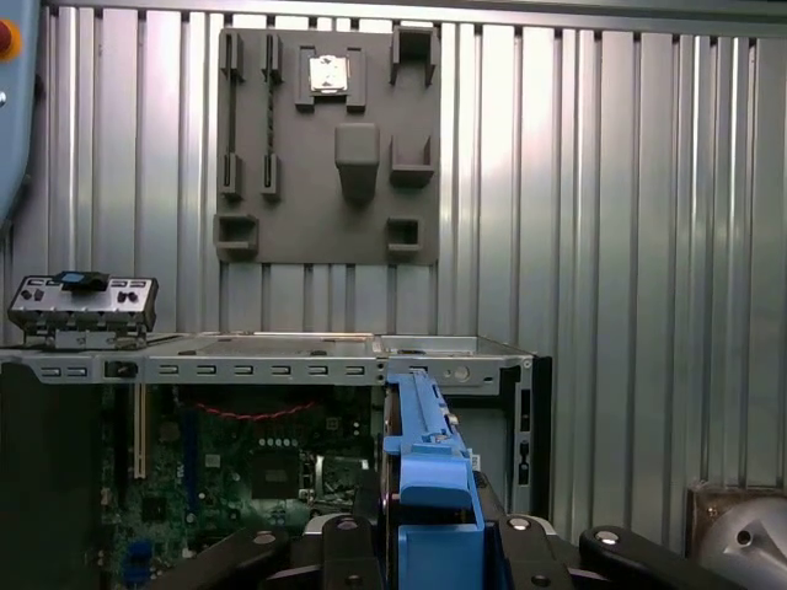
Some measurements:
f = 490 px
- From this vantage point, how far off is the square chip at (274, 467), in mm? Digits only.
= 443
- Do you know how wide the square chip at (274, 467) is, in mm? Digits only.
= 44
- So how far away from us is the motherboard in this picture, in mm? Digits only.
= 440
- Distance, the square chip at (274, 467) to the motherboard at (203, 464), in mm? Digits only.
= 65
